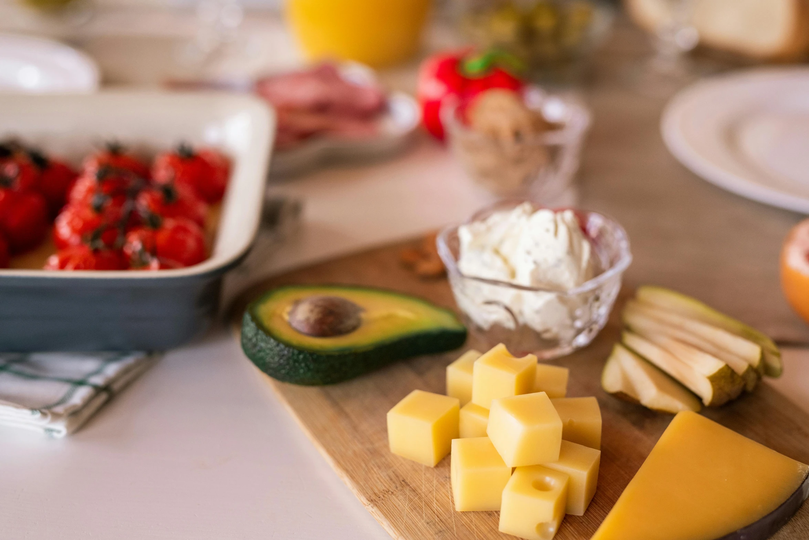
range to the white plate located at <355, 148> - 76 centimeters
the cream cheese located at <525, 265> distance from viewpoint - 52 centimeters
further back: the glass bowl located at <539, 304> or the plate of sliced meat located at <335, 116> - the plate of sliced meat
the sliced pear located at <712, 319> distance from viewpoint - 54 centimeters
the halved avocado located at <342, 332> distance from viewpoint - 52 centimeters
the glass bowl located at <539, 304> - width - 8 centimeters
